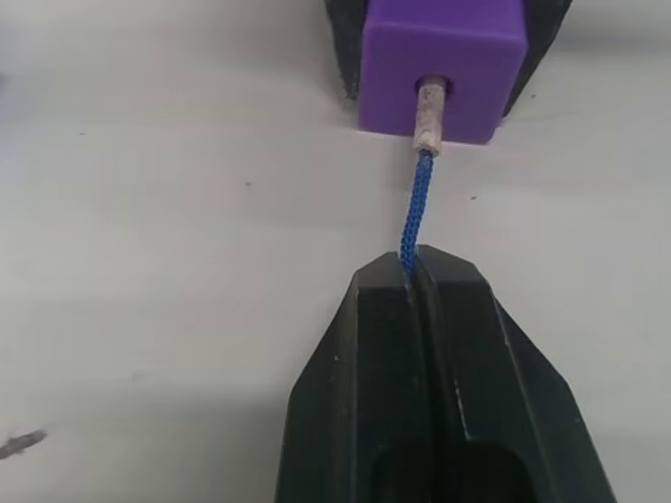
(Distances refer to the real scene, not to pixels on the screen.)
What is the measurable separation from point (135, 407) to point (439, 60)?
0.08m

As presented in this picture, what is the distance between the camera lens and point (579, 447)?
0.06 meters

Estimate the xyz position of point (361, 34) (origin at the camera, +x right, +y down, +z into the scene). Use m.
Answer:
(0.005, -0.044, 0.112)

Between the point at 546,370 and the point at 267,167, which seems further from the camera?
the point at 267,167

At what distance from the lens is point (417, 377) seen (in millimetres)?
66

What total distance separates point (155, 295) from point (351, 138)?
0.176 ft

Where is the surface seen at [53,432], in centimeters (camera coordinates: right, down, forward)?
(-4.7, 3.0, 9.7)

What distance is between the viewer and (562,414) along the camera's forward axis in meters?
0.06

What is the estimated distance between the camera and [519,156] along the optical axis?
0.12 meters

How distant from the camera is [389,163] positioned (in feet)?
0.40

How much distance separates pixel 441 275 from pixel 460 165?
0.163ft

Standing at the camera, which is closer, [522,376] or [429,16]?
[522,376]

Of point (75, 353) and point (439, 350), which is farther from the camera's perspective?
point (75, 353)

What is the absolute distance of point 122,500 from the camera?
0.302 feet

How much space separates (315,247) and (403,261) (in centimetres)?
2.2

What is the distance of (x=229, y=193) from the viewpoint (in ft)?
0.39

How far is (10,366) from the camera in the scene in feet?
0.34

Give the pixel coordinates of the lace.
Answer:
(413, 210)
